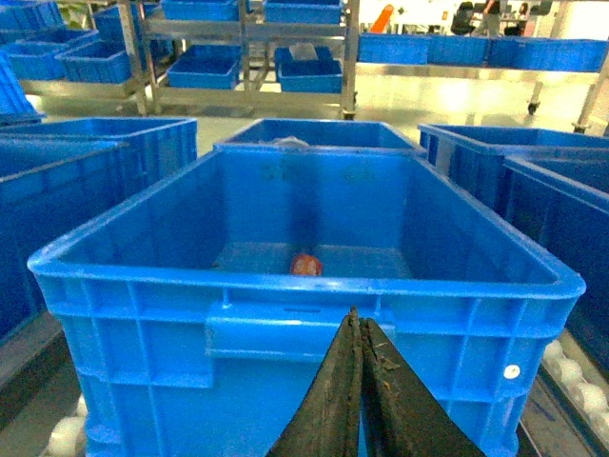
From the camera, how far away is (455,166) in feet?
2.52

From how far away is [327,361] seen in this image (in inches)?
3.19

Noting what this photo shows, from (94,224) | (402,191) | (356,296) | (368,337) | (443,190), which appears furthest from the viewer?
(402,191)

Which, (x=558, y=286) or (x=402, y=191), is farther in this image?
(x=402, y=191)

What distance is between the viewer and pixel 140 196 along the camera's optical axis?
34.5 centimetres

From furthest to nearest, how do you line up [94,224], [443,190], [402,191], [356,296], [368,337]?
[402,191] → [443,190] → [94,224] → [356,296] → [368,337]

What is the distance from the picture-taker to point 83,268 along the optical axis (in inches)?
8.26

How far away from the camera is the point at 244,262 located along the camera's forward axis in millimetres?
579

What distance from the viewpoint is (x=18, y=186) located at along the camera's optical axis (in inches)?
15.88

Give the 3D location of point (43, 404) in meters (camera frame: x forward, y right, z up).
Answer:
(0.346, -0.243, -0.151)

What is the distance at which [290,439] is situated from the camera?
62 millimetres

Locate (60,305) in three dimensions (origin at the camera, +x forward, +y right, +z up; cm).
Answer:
(22.0, -14.5, -3.9)

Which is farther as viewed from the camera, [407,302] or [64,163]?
[64,163]

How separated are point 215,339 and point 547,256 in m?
0.21

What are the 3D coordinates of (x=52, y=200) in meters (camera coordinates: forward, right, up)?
(0.458, -0.311, 0.045)

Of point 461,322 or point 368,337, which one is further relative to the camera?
point 461,322

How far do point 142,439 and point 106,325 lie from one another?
92 millimetres

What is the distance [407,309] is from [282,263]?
0.38m

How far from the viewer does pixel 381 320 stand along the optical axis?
209 mm

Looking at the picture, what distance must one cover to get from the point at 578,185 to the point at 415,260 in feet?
0.70

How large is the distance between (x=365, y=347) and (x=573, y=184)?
46.4cm

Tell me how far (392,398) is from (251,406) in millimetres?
195

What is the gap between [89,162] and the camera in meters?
0.53
